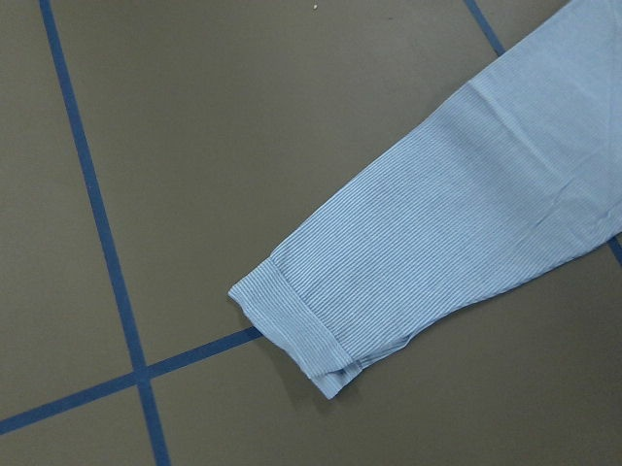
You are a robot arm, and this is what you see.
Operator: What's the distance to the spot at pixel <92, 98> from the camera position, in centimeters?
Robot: 40.8 cm
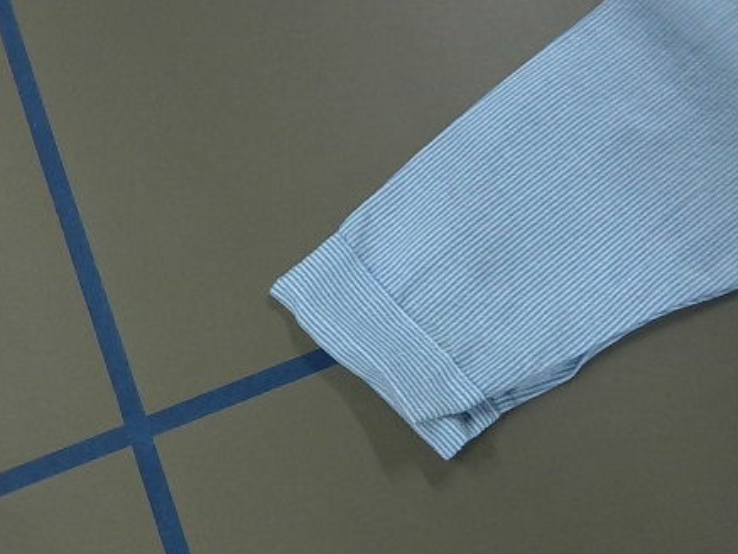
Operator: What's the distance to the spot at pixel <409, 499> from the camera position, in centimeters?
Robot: 34.7 cm
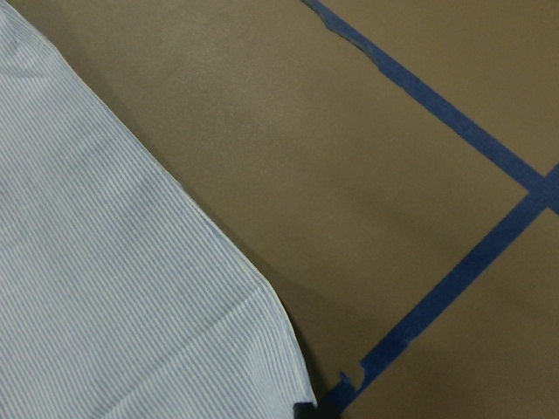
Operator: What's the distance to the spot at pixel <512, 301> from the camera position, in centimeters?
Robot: 18.1 cm
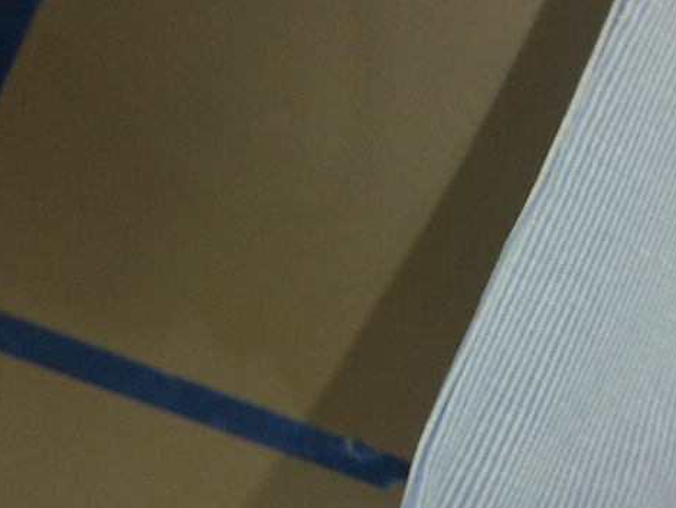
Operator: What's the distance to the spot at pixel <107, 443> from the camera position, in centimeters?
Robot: 18.2 cm
